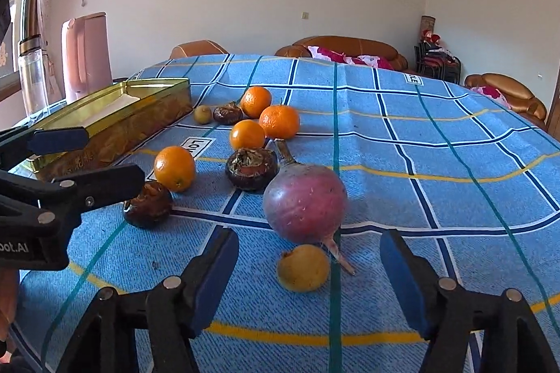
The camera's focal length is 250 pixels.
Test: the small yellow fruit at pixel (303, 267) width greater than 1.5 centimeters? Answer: yes
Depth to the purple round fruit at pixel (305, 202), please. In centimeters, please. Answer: about 13.0 centimeters
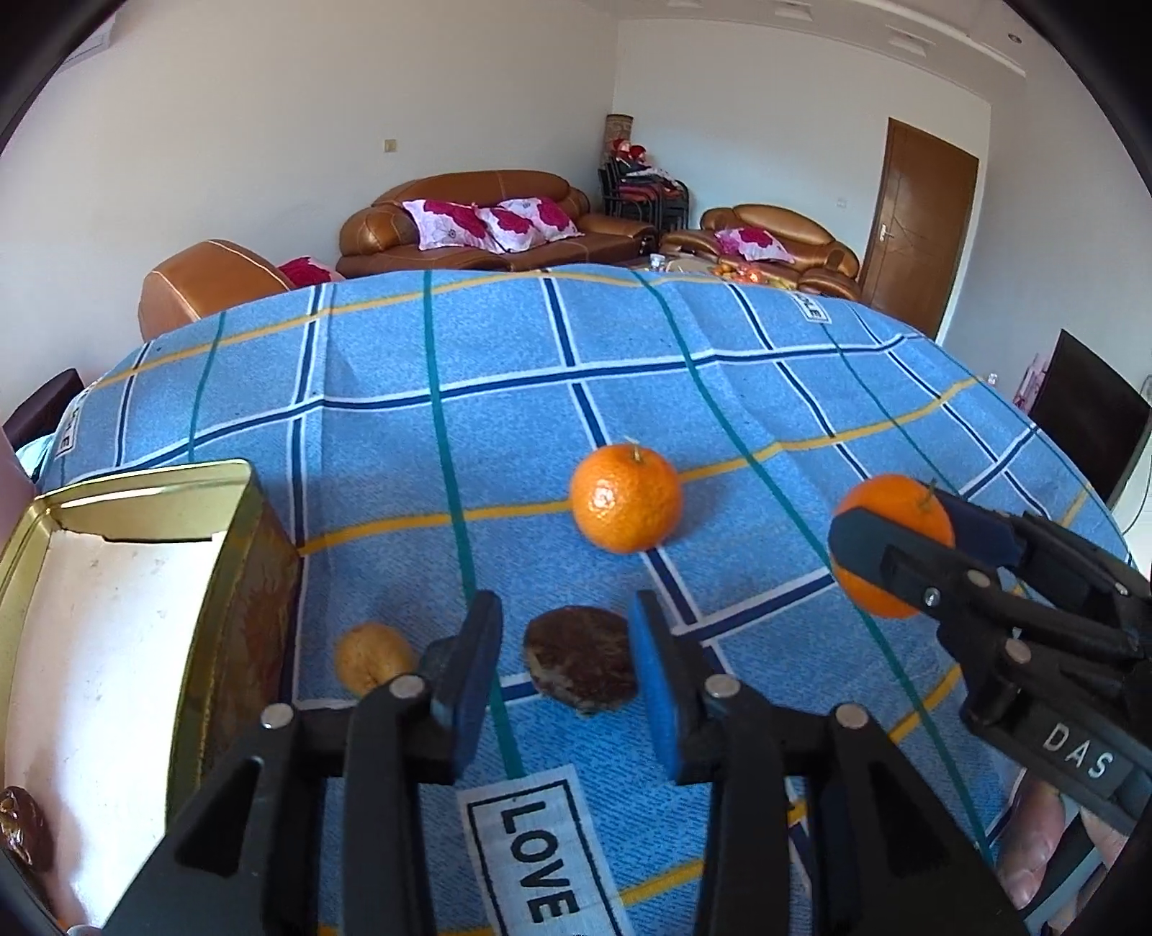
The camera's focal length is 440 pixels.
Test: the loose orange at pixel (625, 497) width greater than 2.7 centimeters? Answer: yes
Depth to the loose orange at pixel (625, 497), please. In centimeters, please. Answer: about 16.3 centimeters
